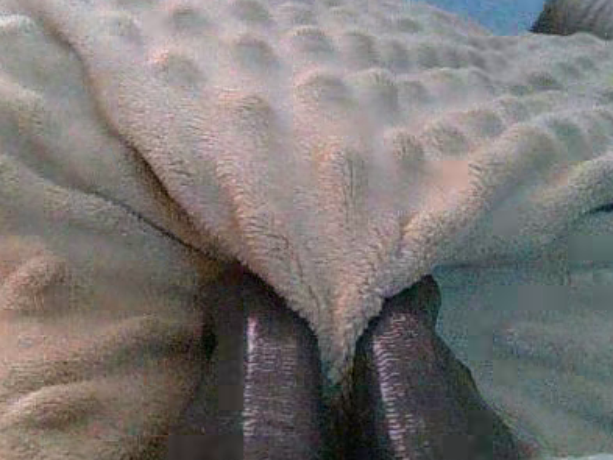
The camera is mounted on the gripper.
> How far does the point at 318,211 lie from the point of view of this shot?
A) 0.180 meters
B) 0.087 meters
B) 0.087 meters
> Hey, which is nearer the camera, the point at 195,242 or the point at 517,109?
A) the point at 517,109
B) the point at 195,242
B) the point at 195,242
> Estimate the true distance between the point at 195,242 and the point at 284,295.
A) 0.026 meters
B) 0.016 meters
A) 0.026 meters
